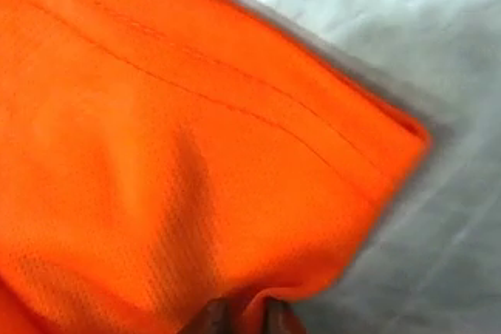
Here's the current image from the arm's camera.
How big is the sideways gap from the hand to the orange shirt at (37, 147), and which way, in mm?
51 millimeters to the left
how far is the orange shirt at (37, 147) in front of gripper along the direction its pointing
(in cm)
3.0 centimeters
